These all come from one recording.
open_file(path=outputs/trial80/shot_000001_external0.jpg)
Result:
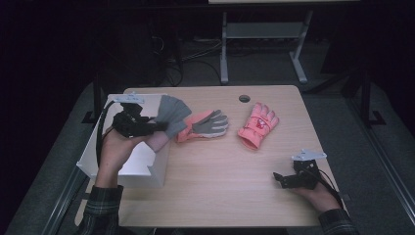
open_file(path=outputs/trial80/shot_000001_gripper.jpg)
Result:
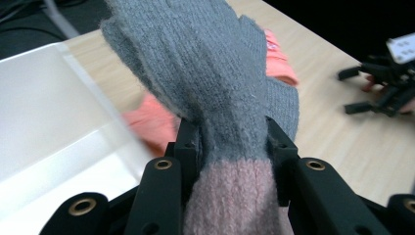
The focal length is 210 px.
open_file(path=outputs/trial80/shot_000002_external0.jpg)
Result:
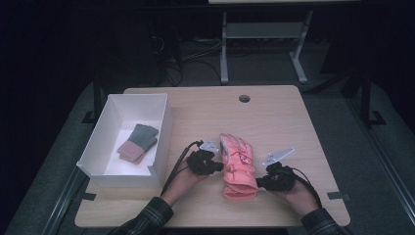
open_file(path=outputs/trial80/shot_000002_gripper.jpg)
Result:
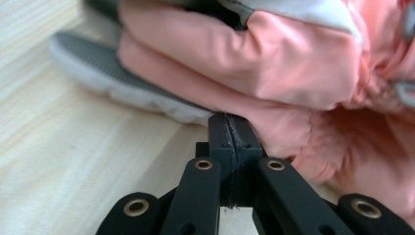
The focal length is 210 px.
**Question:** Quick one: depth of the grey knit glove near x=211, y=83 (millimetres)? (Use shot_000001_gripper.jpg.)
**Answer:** Roughly 89 mm.

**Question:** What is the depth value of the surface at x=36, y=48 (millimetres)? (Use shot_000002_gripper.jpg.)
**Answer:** 140 mm, roughly.

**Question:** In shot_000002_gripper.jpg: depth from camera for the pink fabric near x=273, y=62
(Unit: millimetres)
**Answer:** The depth is 78 mm.

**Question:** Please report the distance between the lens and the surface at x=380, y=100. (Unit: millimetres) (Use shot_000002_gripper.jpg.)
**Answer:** Its depth is about 102 mm.

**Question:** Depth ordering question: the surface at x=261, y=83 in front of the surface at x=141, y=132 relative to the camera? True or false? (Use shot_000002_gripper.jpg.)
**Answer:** True

